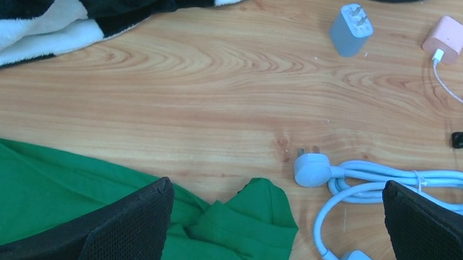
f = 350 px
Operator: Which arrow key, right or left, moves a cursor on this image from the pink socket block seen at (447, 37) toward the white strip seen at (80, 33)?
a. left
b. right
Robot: a
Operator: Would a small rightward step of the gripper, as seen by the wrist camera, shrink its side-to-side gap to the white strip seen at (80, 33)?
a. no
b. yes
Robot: a
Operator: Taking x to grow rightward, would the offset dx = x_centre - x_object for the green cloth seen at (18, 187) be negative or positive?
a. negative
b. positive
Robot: b
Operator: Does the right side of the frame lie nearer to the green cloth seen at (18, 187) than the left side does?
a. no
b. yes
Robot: a
